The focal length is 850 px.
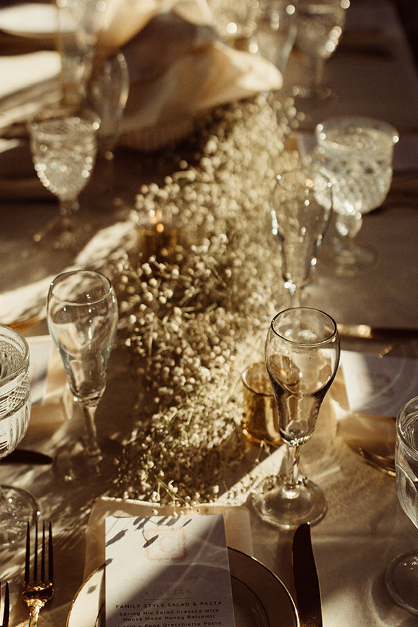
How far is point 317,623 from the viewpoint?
933 millimetres

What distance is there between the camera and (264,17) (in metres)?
2.08

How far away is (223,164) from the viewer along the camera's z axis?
5.99ft

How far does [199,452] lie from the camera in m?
1.16

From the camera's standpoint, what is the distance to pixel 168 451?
115 centimetres

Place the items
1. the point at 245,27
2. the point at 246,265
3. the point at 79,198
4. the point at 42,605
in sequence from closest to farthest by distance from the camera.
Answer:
the point at 42,605 < the point at 246,265 < the point at 79,198 < the point at 245,27

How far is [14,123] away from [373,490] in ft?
4.16

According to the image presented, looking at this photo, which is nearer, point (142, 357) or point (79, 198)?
point (142, 357)

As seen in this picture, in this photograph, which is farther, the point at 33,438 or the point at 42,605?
the point at 33,438

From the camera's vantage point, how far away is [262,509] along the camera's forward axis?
110cm

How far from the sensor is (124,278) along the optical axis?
137 cm

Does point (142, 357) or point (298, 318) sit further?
point (142, 357)

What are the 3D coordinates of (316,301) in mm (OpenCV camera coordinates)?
(188, -20, 1506)

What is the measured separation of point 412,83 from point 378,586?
64.5 inches

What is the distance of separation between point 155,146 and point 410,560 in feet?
3.81

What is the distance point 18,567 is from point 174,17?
1.33 metres

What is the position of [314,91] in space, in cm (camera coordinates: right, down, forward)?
(27, -57, 221)

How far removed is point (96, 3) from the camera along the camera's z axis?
2.16m

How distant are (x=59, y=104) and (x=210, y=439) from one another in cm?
124

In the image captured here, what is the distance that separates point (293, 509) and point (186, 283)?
46 cm

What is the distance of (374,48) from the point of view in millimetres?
2479

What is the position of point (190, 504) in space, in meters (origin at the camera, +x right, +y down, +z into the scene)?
(-0.02, 0.24, 1.07)

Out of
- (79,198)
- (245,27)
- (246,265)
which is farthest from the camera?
(245,27)
